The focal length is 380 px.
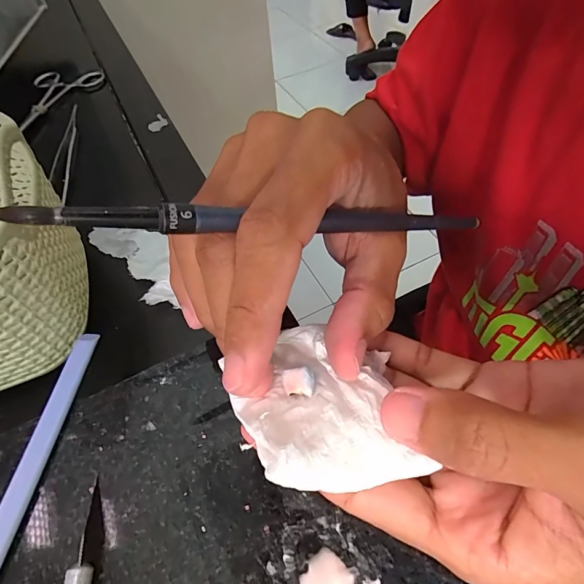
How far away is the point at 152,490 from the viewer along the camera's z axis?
138 millimetres

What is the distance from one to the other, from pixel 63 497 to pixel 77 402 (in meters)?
0.036

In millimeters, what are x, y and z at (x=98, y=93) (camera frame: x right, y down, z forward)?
(-187, -191, 355)

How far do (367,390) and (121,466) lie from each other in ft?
0.319

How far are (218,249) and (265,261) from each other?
0.023m

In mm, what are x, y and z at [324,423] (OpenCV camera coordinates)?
(10, 40, 115)

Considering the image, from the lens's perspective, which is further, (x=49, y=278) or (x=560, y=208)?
(x=560, y=208)

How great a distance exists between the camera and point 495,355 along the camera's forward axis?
293 millimetres

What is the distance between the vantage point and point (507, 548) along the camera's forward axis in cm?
10.0

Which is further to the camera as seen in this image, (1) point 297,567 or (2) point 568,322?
(2) point 568,322

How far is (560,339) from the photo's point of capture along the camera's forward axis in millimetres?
248

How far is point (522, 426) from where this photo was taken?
0.092 metres

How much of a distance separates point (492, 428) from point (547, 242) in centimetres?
18.1

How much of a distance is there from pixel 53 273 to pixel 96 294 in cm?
6.8

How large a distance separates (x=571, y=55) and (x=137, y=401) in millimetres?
264

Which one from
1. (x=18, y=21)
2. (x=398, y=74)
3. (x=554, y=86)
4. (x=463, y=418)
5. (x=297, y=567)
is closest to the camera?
(x=463, y=418)

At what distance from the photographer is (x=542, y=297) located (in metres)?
0.250

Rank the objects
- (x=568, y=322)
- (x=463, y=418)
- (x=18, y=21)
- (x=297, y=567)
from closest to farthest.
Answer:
(x=463, y=418) → (x=297, y=567) → (x=568, y=322) → (x=18, y=21)

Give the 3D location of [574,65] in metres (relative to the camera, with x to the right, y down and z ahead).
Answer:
(0.141, -0.113, 0.190)

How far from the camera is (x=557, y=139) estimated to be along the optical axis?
205 millimetres

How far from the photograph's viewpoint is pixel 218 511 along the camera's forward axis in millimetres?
133

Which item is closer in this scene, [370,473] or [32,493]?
[370,473]

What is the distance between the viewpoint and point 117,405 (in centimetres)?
15.6
